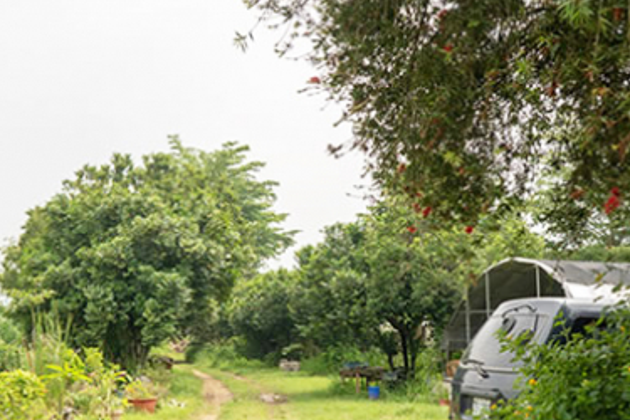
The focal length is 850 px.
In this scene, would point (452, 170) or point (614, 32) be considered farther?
point (452, 170)

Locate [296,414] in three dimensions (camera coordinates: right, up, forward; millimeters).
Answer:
(-366, -3956, 16233)

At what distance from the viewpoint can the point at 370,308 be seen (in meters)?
19.5

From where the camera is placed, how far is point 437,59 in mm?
4942

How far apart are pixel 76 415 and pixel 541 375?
9345 mm

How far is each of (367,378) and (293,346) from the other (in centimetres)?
963

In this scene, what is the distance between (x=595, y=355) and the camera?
4.77 metres

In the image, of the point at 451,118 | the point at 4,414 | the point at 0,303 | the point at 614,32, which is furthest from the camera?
the point at 0,303

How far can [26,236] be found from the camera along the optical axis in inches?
958

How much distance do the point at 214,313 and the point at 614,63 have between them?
18.1 metres

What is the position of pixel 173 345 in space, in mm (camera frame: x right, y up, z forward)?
(-6382, -6116, 37752)

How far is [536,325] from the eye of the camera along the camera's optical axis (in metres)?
7.61

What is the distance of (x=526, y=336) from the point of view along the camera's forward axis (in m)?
5.13

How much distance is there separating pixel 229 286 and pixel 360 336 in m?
3.45

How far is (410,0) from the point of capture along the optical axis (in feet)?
16.4

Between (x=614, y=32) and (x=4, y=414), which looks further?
(x=4, y=414)

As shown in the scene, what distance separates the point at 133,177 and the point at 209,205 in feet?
9.96

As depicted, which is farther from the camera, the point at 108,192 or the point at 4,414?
the point at 108,192

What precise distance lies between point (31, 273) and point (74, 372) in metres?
8.35

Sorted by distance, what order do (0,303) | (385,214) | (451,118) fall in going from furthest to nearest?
(0,303), (385,214), (451,118)

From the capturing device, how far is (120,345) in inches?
780

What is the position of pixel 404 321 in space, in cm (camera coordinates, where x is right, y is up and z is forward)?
(206, -265, 2005)

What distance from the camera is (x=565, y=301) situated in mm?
7211
